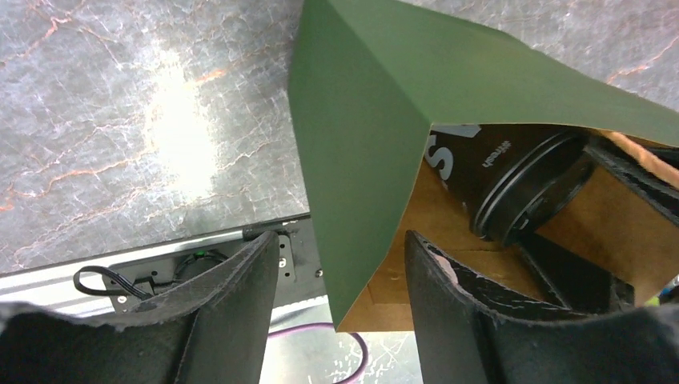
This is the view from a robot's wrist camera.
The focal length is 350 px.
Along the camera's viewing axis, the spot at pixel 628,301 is 21 centimeters out.
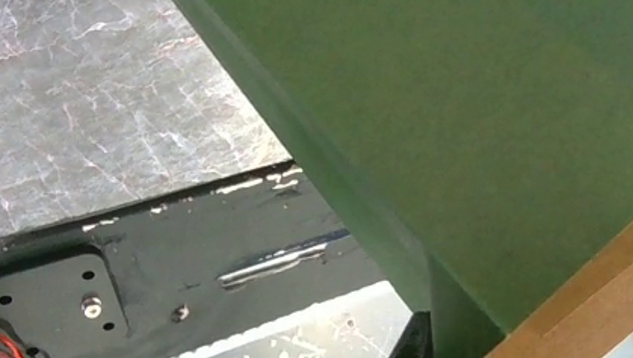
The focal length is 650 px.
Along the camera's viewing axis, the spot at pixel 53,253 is 38 centimeters out.
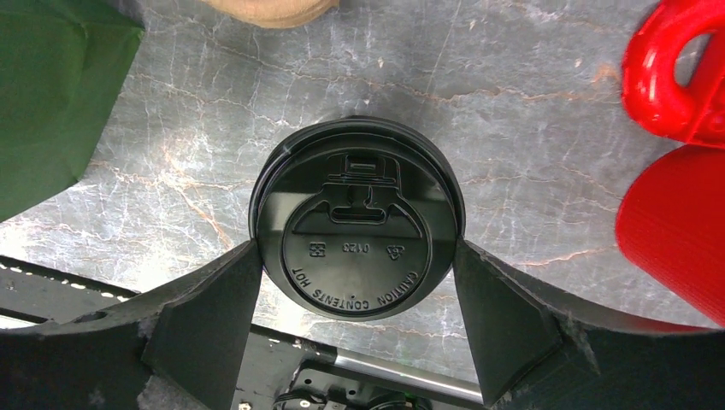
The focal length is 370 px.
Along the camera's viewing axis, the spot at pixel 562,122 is 24 centimeters out.
